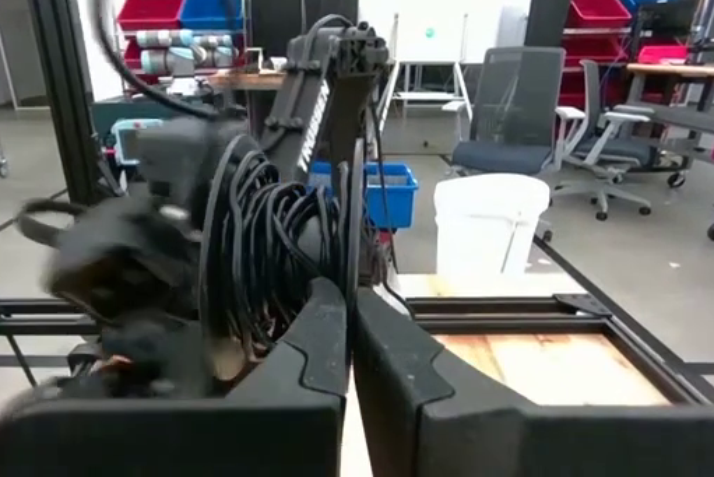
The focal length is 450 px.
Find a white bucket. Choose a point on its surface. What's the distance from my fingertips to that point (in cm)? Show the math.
Where the fingertips would meet: pixel (349, 304), depth ≈ 10.9 cm
White bucket: pixel (491, 206), depth ≈ 164.9 cm
Ahead = object depth - fingertip depth = 164.9 - 10.9 = 154.0 cm
Right of the fingertips ≈ 66.9 cm
Down from the fingertips ≈ -9.5 cm
Straight-line distance = sqrt(ahead^2 + right^2 + down^2) = sqrt(154.0^2 + 66.9^2 + (-9.5)^2) = 168.2 cm
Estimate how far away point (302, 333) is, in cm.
7.7
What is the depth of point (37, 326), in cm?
67.3
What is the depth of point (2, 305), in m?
0.710
